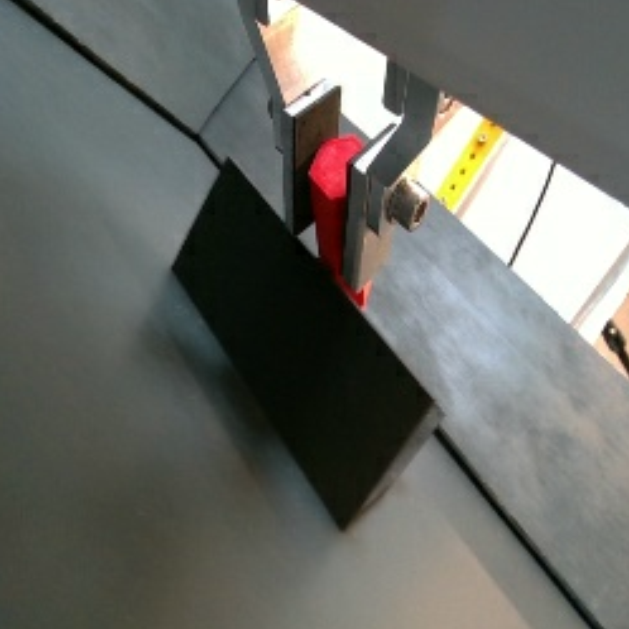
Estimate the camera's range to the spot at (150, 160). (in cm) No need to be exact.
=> 29 cm
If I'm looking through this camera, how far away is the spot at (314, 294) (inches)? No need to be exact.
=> 6 in
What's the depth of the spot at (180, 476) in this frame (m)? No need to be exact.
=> 0.10 m
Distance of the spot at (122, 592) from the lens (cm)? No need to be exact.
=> 7 cm
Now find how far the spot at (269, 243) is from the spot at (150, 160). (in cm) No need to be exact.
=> 18 cm
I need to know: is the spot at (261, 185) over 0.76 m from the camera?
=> no
